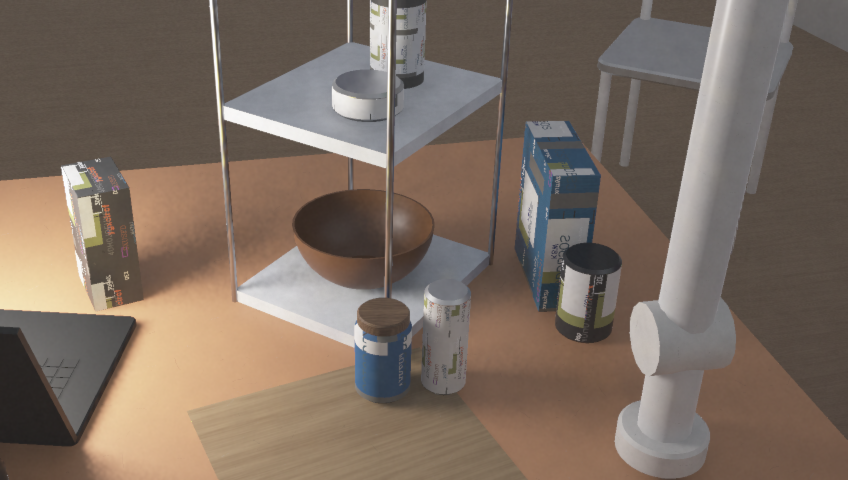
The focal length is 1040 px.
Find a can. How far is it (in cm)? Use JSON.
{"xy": [587, 292], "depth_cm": 128.2}
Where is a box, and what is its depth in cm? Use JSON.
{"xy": [103, 232], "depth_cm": 130.3}
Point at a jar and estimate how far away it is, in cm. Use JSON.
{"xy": [383, 350], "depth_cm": 116.3}
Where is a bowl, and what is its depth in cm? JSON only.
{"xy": [361, 236], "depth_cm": 146.7}
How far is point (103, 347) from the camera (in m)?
1.266
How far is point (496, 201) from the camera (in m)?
1.428
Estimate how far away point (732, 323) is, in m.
1.049
